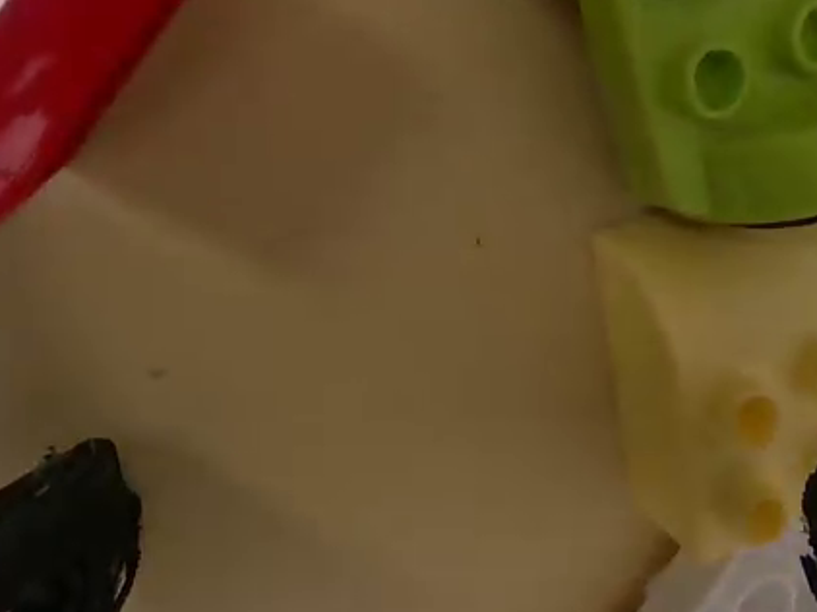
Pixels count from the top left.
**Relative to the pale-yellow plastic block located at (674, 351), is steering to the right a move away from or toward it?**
toward

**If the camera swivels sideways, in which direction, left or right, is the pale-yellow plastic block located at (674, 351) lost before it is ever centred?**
left

